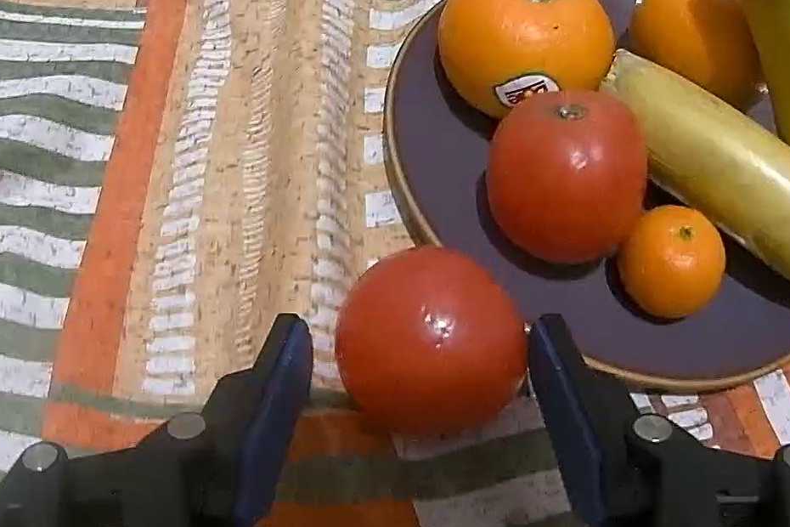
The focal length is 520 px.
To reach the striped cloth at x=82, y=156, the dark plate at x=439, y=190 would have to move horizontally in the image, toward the left.
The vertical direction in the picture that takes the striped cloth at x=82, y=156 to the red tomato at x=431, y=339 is down.
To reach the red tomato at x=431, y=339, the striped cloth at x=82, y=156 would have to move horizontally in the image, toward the right.
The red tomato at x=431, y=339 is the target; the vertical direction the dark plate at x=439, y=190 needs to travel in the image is down.
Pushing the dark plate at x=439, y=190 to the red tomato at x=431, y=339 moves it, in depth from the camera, closer
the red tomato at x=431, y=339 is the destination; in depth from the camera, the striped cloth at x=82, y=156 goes closer
